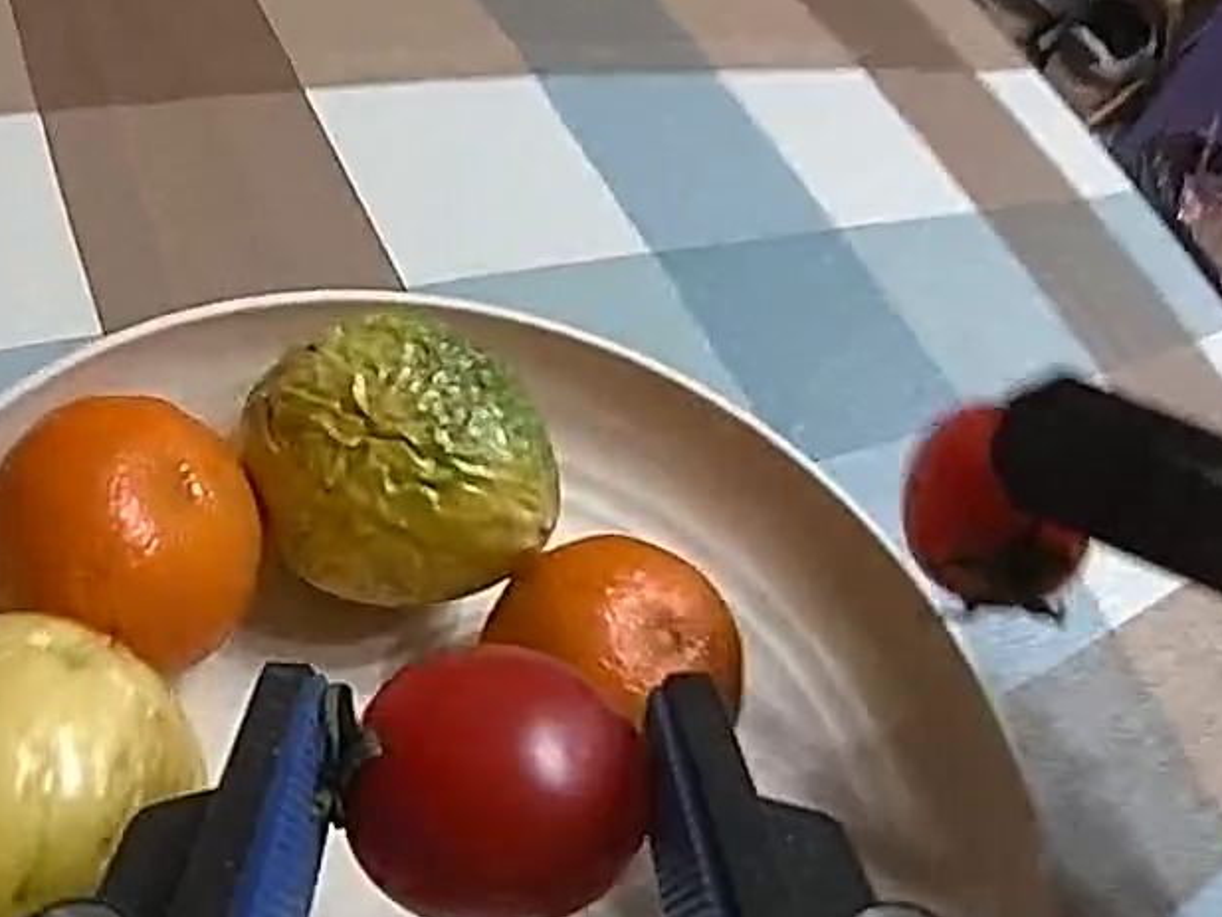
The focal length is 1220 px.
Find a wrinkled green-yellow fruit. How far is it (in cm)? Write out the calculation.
Position in the image: (403, 462)
Opposite edges: (348, 316), (449, 603)
Span in the image = √((449 - 348)² + (603 - 316)²) = 304 px
True span ≈ 5.5 cm
Distance = focal length · true span / span in the image = 1220 · 5.5 / 304 = 22.1 cm
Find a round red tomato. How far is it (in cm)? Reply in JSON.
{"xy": [502, 813], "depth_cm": 10.6}
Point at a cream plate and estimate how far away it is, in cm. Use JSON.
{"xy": [838, 531], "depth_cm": 25.8}
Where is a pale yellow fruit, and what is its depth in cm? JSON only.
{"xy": [6, 789], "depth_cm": 14.4}
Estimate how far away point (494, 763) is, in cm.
10.8
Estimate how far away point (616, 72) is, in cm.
39.5
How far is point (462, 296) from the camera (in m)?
0.308
